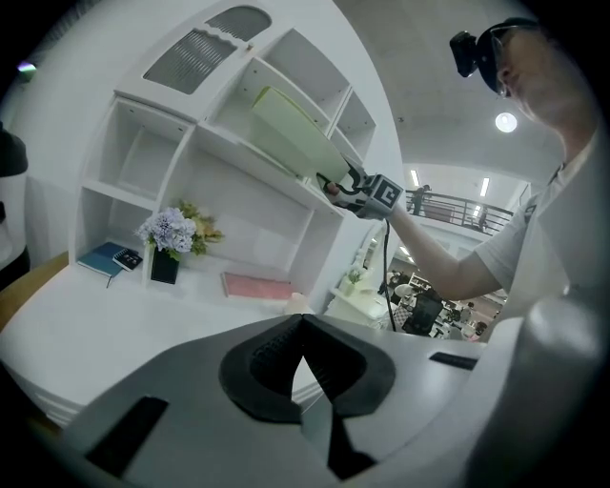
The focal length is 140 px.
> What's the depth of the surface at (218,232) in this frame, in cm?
54.6
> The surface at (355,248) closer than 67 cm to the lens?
Nope
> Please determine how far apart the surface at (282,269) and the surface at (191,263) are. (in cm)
50.2
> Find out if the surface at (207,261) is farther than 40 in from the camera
Nope
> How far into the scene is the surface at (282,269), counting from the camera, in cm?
87.5
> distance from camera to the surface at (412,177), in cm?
387.0
